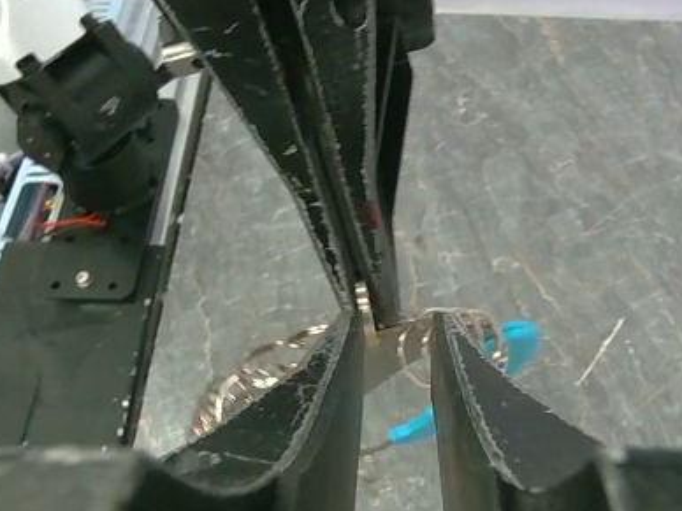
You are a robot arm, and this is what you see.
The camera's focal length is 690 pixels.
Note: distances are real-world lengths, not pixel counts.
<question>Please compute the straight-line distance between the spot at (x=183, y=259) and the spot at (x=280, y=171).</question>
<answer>38.3 cm</answer>
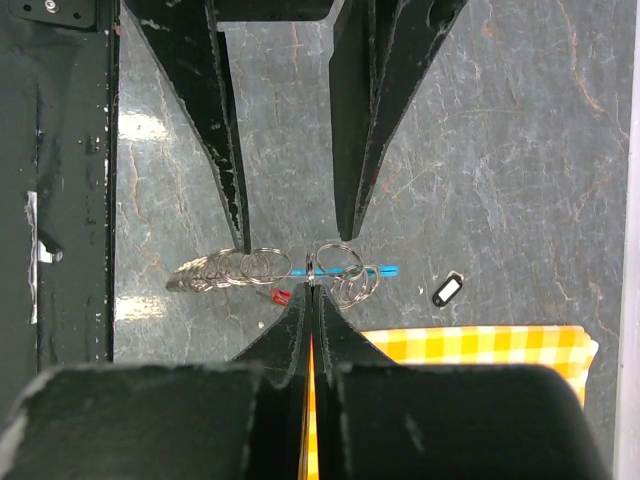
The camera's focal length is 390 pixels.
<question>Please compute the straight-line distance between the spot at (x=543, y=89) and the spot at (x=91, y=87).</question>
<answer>56.1 cm</answer>
